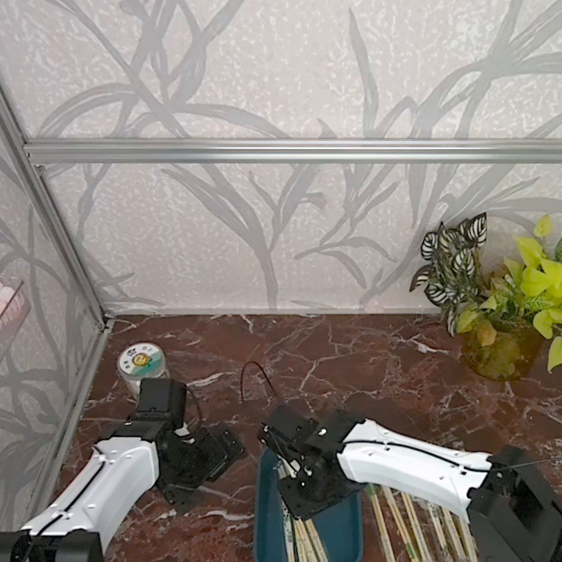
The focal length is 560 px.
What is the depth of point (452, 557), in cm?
88.4
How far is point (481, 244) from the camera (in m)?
0.987
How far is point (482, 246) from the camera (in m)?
0.986
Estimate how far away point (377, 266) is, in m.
1.186
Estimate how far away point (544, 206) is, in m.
1.074
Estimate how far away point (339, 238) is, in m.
1.129
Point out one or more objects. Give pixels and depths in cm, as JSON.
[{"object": "potted green plant", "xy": [499, 314], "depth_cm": 98.1}]
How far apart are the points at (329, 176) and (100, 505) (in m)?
0.723
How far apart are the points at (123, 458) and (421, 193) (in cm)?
73.1
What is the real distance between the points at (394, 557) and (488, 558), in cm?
33.4
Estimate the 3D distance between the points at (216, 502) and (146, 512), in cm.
11.6
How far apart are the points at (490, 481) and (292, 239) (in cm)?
71.2
